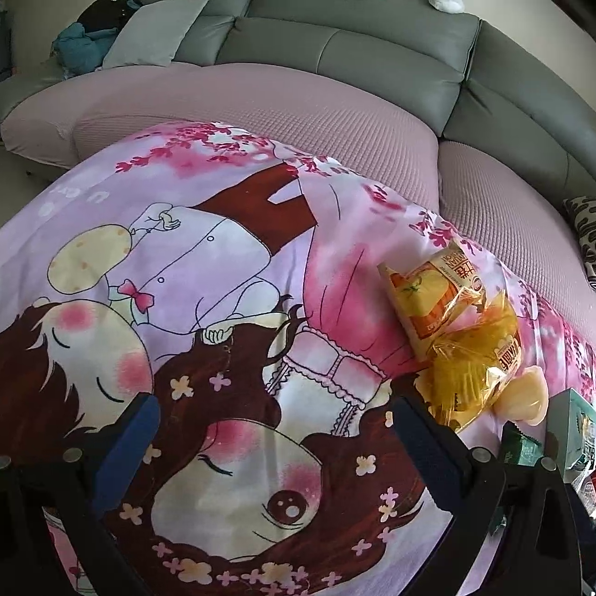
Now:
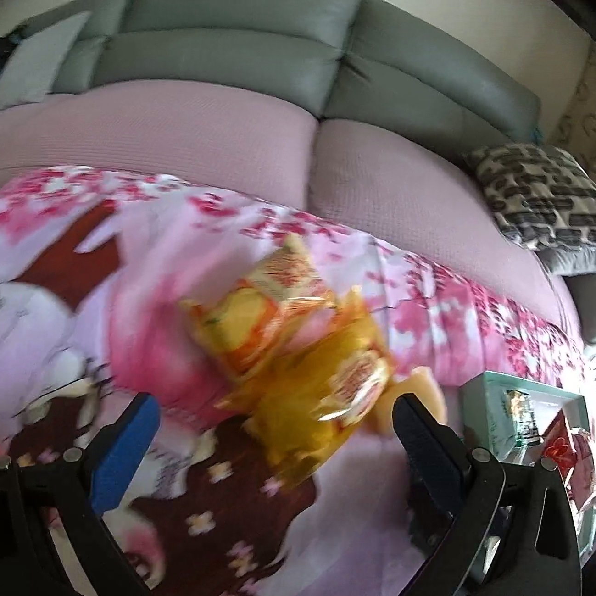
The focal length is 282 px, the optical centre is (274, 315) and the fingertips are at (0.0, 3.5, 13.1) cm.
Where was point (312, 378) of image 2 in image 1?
[483, 348]
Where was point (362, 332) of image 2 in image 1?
[511, 324]
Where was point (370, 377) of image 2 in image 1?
[514, 357]
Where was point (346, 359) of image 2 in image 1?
[502, 339]
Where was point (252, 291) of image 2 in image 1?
[438, 273]
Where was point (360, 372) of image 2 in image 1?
[510, 352]
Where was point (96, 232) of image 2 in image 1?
[283, 190]
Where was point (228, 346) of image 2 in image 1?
[419, 312]
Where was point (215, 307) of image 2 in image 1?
[408, 279]
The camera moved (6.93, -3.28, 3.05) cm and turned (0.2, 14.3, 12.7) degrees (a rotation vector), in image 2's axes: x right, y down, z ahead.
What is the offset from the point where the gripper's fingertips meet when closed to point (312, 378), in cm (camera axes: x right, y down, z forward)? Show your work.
In image 1: (483, 348)
Lens distortion: too large to triangulate
Depth by eye ≈ 12.5 cm
Right of the camera = (x − centre x) × depth ÷ focal length = (312 − 274) × 12.5 ÷ 282 = 1.7 cm
Down from the camera = (y − centre y) × depth ÷ focal length = (378 − 315) × 12.5 ÷ 282 = 2.8 cm
From the fingertips = (right, down, depth) − fingertips = (1.7, 2.8, 12.5) − (0.0, 3.5, 13.1) = (1.7, -0.7, -0.6) cm
Between the fingers? yes
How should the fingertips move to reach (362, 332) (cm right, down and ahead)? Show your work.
In image 1: (511, 324)
Lens distortion: too large to triangulate
Depth by eye ≈ 14.0 cm
Right of the camera = (x − centre x) × depth ÷ focal length = (362 − 274) × 14.0 ÷ 282 = 4.4 cm
Down from the camera = (y − centre y) × depth ÷ focal length = (332 − 315) × 14.0 ÷ 282 = 0.8 cm
From the fingertips = (right, down, depth) − fingertips = (4.4, 0.8, 14.0) − (0.0, 3.5, 13.1) = (4.4, -2.7, 0.9) cm
Between the fingers? no
